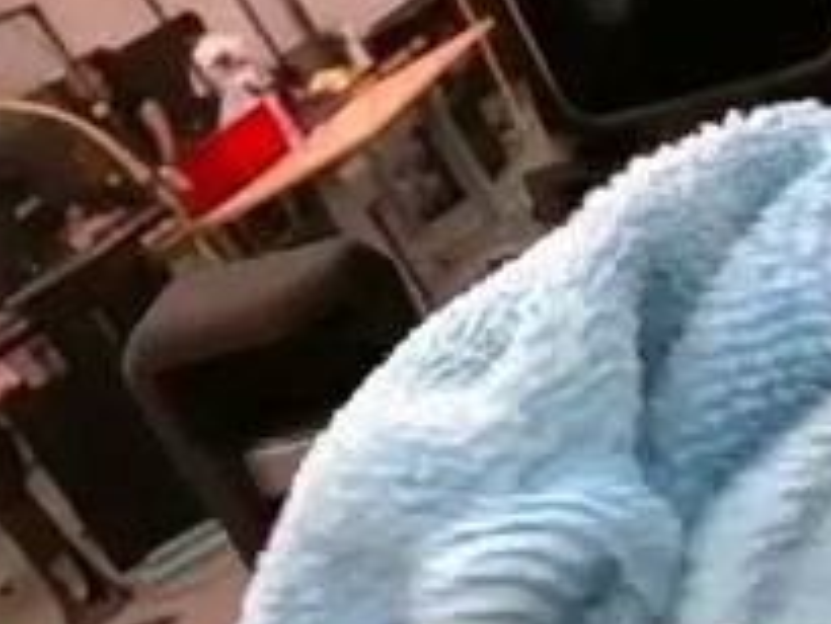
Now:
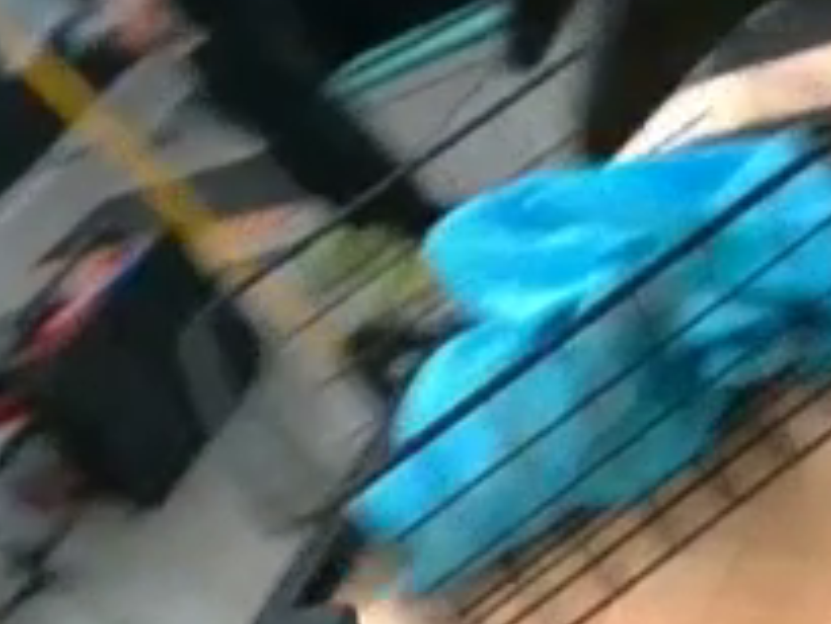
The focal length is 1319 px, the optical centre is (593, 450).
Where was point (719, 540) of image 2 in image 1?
out of view
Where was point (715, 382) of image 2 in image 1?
out of view
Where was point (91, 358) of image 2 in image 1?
out of view
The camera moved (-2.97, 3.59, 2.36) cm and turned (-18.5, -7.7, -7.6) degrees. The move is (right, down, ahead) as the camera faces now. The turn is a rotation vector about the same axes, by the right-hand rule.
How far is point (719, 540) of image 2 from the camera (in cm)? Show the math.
Same point in image 1: out of view, so can't triangulate
Depth ≈ 51.1 cm
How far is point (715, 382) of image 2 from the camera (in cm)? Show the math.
Same point in image 1: out of view, so can't triangulate
Depth ≈ 49.9 cm
